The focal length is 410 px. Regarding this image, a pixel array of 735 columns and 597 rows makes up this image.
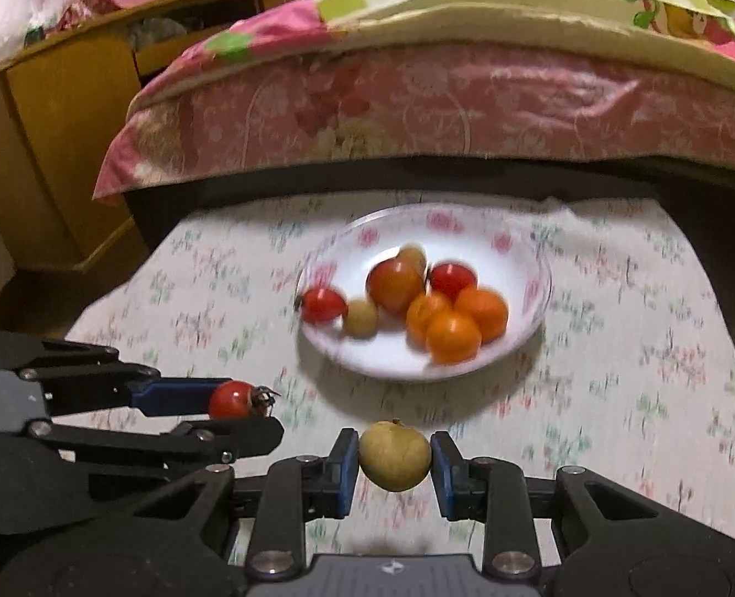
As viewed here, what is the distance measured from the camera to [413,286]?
0.272m

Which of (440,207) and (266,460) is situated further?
(440,207)

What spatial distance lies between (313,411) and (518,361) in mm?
137

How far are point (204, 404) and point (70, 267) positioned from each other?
84.9 cm

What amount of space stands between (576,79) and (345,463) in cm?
37.4

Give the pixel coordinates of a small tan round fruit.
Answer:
(395, 456)

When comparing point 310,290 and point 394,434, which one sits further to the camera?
point 310,290

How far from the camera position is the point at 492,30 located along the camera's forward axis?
12.34 inches

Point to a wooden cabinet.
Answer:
(58, 127)

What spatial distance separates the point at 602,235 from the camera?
321 mm

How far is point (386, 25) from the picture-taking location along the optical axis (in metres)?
0.321

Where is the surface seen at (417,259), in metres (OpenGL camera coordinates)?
(0.036, 0.029, -0.303)

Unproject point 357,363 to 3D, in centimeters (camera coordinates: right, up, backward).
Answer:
(-0.6, -3.8, -23.7)

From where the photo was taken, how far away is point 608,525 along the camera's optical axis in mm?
55

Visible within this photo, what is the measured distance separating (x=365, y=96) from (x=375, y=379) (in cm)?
27.3

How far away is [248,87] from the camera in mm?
397

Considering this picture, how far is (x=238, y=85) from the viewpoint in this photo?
0.400 metres

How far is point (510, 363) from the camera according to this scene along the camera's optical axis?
9.99 inches

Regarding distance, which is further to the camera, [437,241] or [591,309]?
[437,241]
